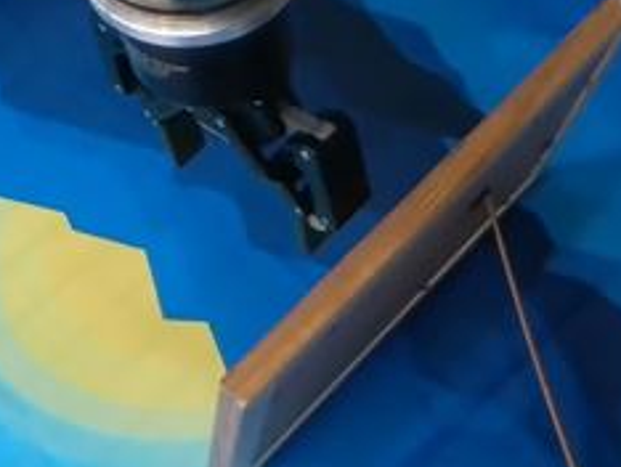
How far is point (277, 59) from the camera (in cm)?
52.6
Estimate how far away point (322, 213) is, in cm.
57.0
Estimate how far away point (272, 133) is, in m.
0.549
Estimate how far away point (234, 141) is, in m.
0.560
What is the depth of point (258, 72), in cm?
52.0
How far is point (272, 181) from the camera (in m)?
0.569
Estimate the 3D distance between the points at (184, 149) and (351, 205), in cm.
12.4
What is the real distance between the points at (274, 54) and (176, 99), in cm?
4.6
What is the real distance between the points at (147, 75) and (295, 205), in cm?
9.8
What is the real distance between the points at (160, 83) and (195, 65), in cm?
2.3
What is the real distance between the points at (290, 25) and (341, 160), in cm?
6.4
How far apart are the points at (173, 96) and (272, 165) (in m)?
0.063
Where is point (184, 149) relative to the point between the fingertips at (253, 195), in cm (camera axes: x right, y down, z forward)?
-3.7, -2.4, 0.4
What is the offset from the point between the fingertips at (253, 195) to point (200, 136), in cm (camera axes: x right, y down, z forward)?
-3.0, -3.2, 1.0
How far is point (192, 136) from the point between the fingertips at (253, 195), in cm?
4.5
